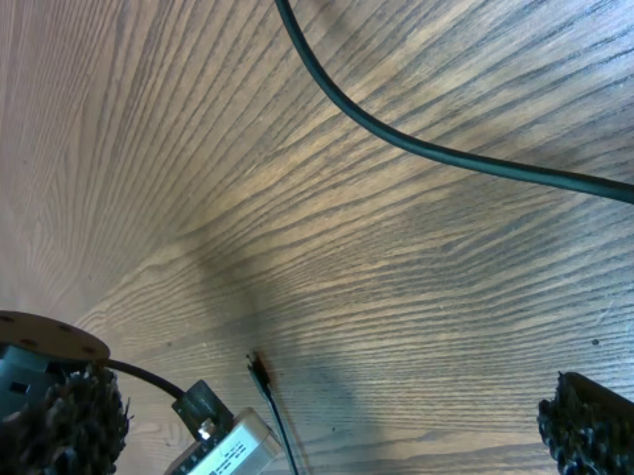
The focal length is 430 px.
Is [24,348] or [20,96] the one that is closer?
[24,348]

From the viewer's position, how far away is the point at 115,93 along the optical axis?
0.962ft

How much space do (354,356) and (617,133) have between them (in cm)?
16.7

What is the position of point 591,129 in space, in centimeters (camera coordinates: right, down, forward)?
(8.1, -3.2, 12.0)

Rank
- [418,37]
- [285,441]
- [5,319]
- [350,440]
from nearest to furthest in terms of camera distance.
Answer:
[418,37], [5,319], [350,440], [285,441]

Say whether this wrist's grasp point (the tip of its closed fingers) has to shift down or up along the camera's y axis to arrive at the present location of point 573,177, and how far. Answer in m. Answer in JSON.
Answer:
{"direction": "up", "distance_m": 0.052}

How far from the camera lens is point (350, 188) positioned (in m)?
0.19

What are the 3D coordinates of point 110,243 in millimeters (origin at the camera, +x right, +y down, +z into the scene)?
(-189, 5, 407)

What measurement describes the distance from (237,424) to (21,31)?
0.35 metres

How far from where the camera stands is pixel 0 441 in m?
0.07

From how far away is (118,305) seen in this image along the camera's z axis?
0.46 m

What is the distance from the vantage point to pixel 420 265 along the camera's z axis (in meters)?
0.18

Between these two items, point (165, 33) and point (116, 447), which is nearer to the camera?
point (116, 447)

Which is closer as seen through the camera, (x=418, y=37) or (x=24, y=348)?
(x=418, y=37)

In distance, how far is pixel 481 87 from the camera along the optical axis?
0.14 meters

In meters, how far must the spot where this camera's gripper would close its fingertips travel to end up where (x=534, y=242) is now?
0.09

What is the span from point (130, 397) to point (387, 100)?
56.9 cm

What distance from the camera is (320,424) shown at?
28.8cm

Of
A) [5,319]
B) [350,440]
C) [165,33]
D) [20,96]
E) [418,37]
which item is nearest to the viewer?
[418,37]

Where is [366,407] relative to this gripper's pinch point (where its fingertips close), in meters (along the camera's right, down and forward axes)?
(0.022, 0.064, 0.152)

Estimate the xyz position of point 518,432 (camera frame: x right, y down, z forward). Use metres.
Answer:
(0.089, 0.086, 0.181)

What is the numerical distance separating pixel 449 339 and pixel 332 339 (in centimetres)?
7.6

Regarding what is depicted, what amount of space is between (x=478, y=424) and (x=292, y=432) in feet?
0.54

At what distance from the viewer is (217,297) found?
1.021 ft

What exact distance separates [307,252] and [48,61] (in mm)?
272

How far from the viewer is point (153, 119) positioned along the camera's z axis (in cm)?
27.4

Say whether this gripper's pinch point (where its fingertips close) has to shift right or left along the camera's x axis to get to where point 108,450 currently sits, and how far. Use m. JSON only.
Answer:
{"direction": "left", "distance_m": 0.048}
